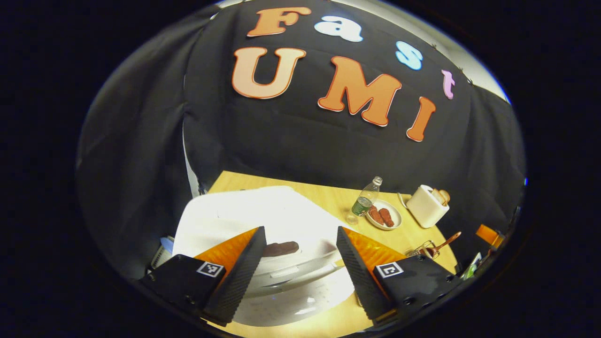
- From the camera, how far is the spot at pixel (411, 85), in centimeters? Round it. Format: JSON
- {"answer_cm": 48}
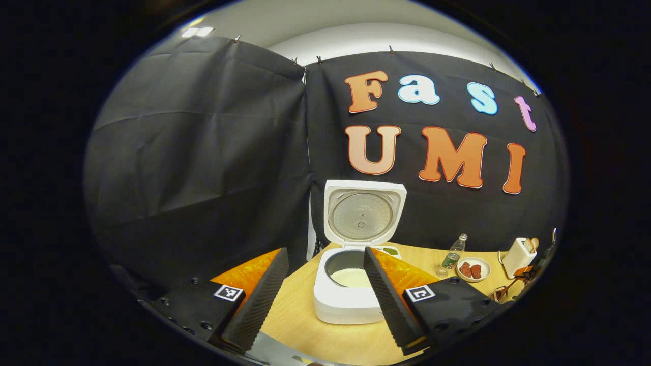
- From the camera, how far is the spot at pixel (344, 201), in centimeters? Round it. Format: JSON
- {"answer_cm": 45}
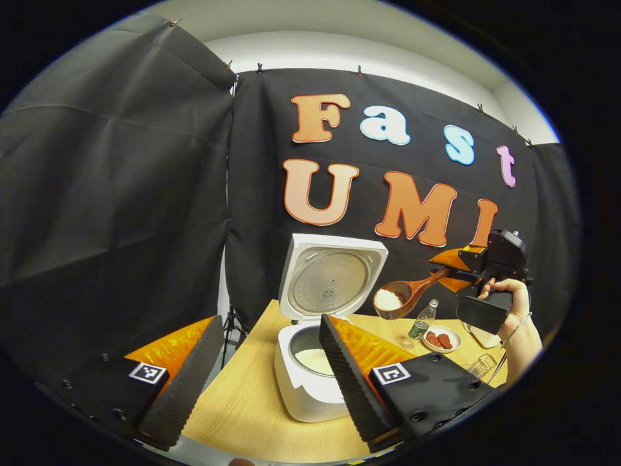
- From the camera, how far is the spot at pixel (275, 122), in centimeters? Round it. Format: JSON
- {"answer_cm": 87}
